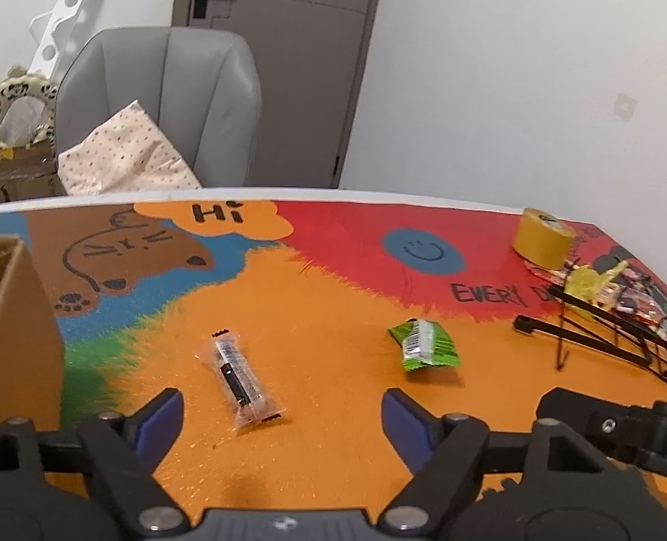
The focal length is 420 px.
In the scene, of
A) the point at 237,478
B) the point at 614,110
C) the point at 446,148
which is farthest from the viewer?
the point at 446,148

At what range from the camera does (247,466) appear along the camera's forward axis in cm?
20.4

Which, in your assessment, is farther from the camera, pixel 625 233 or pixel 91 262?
pixel 625 233

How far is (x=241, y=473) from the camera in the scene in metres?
0.200

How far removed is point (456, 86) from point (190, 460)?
1.333 m

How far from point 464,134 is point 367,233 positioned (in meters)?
0.943

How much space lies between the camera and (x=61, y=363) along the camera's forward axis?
0.185 metres

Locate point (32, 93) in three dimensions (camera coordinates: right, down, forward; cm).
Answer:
(-100.1, -63.9, 107.6)

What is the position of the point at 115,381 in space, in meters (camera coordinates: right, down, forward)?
(-0.133, 0.068, 0.226)

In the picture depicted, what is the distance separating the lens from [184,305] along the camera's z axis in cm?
29.8

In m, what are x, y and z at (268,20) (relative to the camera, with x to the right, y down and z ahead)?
(-0.247, -1.076, 1.556)

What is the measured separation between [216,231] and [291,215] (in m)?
0.091

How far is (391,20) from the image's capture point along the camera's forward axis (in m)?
1.545

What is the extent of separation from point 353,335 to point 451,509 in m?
0.248

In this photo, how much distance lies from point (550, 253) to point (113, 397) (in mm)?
488

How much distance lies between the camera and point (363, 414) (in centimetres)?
25.2

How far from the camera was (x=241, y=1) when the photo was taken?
147.1 cm

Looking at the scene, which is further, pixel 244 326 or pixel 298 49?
pixel 298 49

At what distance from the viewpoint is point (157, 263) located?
0.333 metres

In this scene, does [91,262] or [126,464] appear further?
[91,262]

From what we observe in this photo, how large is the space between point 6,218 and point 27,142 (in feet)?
4.166

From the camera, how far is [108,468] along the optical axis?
0.066 m

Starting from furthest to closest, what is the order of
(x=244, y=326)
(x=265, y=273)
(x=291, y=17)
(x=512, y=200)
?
(x=291, y=17), (x=512, y=200), (x=265, y=273), (x=244, y=326)
